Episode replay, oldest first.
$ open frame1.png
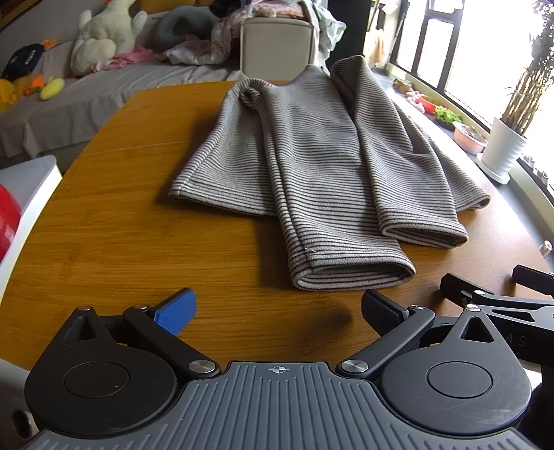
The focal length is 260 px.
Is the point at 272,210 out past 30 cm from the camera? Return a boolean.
False

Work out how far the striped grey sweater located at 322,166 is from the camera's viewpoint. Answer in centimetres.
The depth is 24.1 cm.

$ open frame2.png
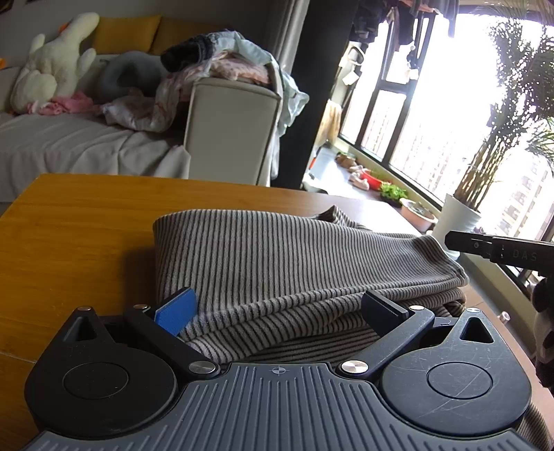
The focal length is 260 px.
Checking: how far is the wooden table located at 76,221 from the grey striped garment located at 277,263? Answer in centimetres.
Looks like 19.9 cm.

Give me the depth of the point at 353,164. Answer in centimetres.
Depth: 288.4 cm.

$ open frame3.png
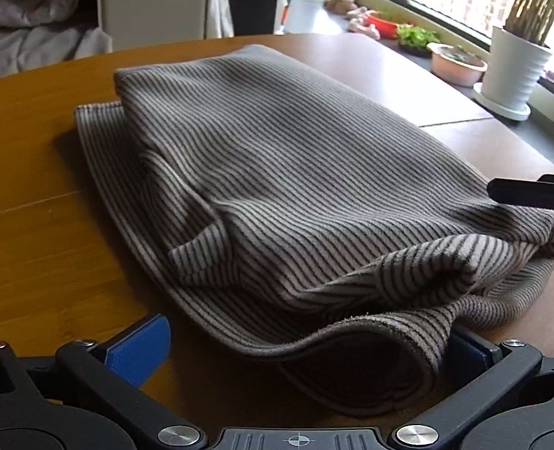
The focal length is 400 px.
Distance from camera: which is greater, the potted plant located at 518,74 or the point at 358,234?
the potted plant located at 518,74

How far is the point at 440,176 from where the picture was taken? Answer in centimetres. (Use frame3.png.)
22.8 cm from the camera.

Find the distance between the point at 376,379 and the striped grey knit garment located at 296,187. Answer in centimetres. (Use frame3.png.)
The distance is about 10.8 cm.

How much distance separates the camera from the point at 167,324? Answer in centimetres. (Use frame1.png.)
Roughly 10.1 cm from the viewpoint.

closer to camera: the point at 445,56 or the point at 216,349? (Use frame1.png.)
It's the point at 216,349.

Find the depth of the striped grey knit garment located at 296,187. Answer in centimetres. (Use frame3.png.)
It's about 21.2 cm away.

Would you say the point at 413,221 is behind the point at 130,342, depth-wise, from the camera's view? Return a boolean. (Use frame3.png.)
True

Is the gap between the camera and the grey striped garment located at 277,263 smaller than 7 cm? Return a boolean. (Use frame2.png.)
False

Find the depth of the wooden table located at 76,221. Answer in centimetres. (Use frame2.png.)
Around 19.6 cm.

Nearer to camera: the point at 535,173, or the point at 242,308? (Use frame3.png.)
Closer: the point at 242,308

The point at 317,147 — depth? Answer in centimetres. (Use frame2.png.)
The camera is 160.9 cm from the point at 317,147.

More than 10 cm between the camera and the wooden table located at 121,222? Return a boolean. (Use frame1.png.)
True

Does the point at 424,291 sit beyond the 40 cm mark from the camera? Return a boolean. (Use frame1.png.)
False

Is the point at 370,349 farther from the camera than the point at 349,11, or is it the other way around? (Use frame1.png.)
That's the point at 349,11.

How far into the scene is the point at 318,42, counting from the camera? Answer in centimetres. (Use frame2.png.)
Its depth is about 96.8 cm.

